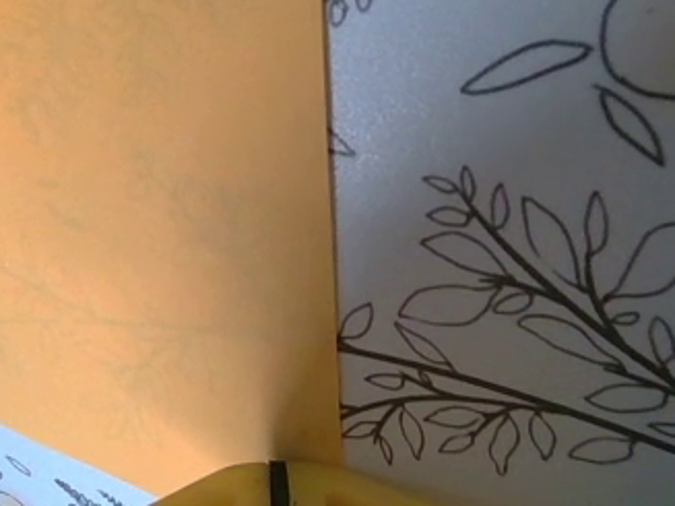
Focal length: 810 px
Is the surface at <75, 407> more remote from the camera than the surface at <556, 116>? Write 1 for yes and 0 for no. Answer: 1
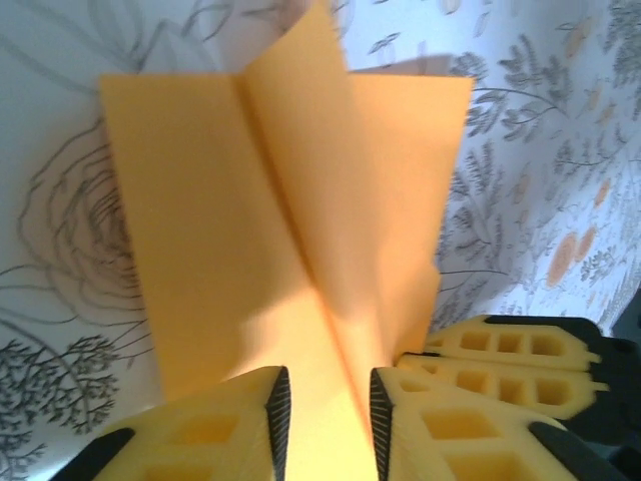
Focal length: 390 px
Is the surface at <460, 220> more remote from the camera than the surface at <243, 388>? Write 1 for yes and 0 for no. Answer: 1
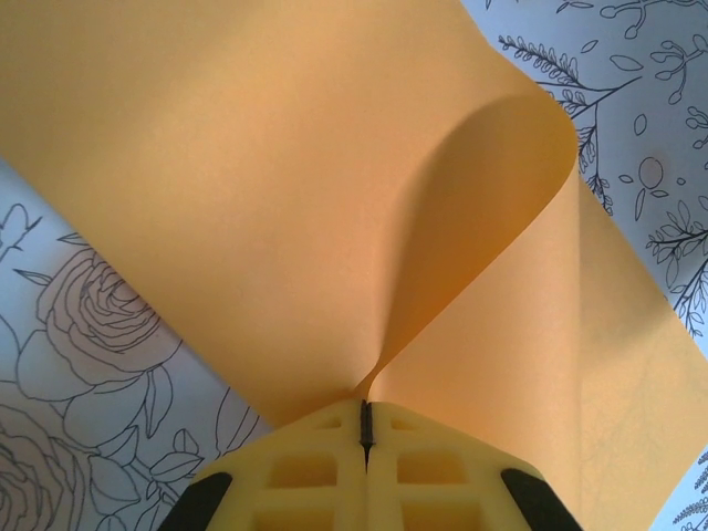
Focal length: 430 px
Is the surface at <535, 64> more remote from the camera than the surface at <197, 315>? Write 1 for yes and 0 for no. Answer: 1
